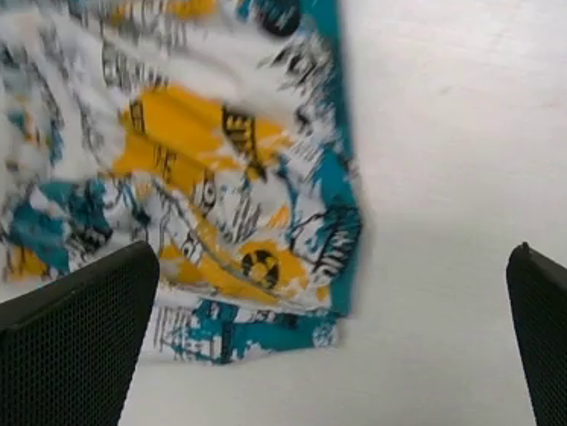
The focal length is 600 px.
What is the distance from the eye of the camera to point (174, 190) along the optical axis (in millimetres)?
409

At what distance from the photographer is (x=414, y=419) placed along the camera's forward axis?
1.268 ft

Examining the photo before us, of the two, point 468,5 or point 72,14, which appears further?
point 72,14

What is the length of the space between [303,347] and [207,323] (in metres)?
0.067

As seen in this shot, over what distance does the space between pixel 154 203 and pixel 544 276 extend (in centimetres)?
32.8

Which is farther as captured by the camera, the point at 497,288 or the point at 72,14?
the point at 72,14

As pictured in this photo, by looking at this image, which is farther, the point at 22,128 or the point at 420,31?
the point at 22,128

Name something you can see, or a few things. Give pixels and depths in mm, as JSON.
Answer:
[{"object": "shorts", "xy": [172, 123], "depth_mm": 405}]

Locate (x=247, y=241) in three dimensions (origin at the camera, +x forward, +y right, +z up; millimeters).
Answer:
(395, -23, -18)

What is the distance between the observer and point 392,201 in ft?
1.263

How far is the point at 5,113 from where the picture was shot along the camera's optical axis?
1.508ft

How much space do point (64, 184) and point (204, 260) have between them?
0.393 feet

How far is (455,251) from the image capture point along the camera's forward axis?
37.5 centimetres

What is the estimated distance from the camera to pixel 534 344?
125 millimetres

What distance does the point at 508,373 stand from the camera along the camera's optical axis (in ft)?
1.210

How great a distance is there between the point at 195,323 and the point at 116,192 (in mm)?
104

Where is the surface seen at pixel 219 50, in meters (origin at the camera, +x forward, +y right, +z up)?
(0.395, -0.041, 0.107)

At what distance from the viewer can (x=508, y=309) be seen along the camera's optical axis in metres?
0.368
